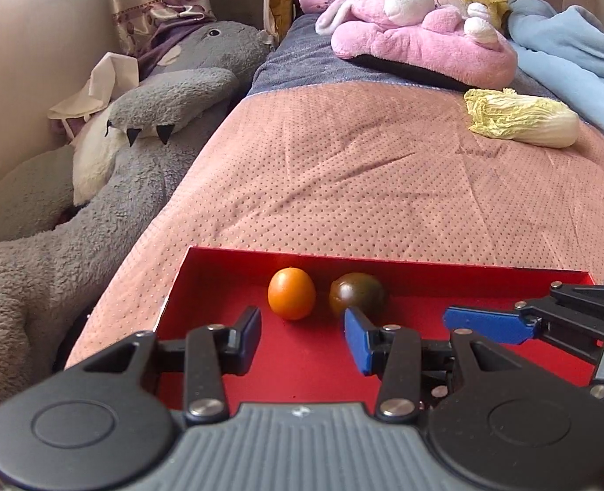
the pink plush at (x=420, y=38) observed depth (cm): 45.2
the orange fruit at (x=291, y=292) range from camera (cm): 19.6
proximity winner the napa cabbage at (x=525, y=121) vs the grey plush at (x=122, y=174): napa cabbage
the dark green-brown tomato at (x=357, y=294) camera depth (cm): 19.0
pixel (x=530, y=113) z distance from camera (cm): 36.3
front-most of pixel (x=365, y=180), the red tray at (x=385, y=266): red tray at (x=385, y=266)
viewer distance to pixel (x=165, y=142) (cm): 63.9
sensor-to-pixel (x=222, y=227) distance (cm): 27.1
